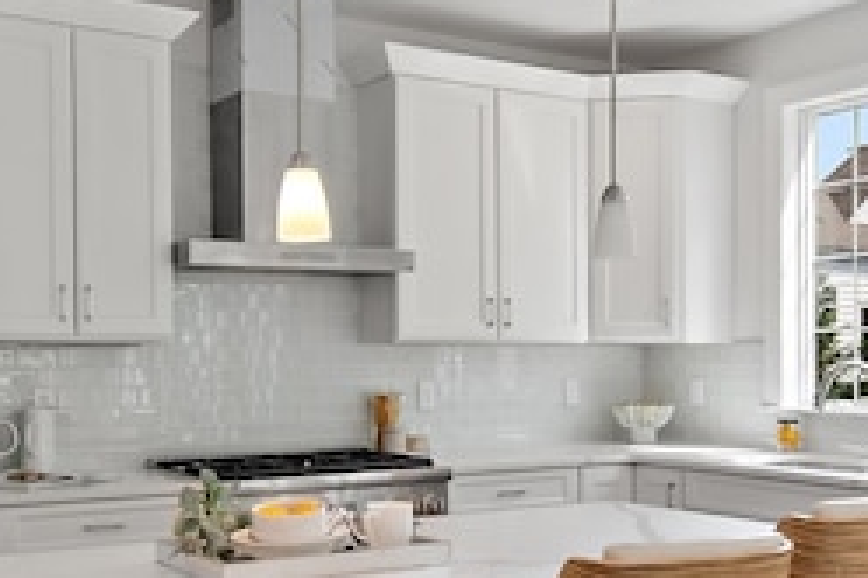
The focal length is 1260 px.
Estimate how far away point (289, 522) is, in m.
2.33
